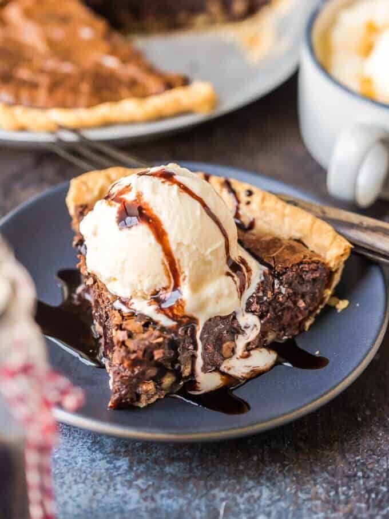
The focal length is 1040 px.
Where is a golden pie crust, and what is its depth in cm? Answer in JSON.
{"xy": [258, 210], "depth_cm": 45.2}
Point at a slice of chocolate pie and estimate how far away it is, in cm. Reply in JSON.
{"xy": [194, 276], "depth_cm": 39.6}
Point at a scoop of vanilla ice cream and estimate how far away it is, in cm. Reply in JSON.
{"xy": [185, 236], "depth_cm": 39.4}
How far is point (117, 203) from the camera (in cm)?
39.9
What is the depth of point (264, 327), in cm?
41.5
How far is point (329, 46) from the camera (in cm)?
54.4
